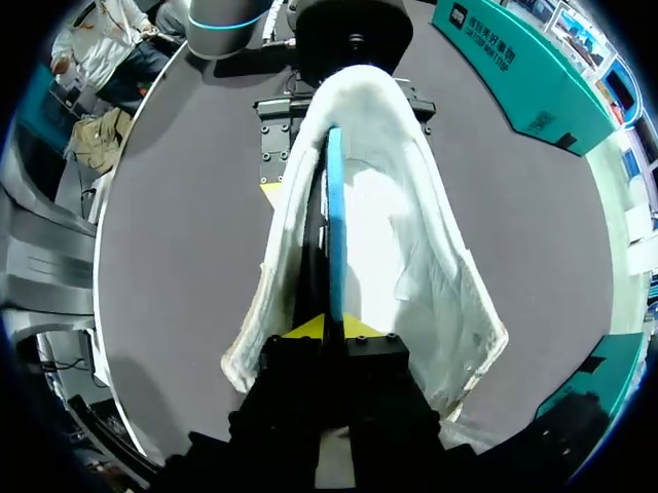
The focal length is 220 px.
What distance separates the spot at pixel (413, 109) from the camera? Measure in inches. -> 5.0 inches
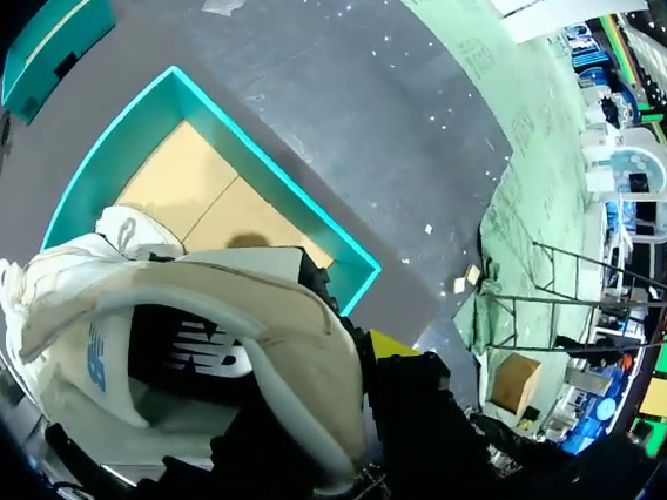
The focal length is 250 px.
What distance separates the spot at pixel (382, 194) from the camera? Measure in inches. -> 53.0 inches
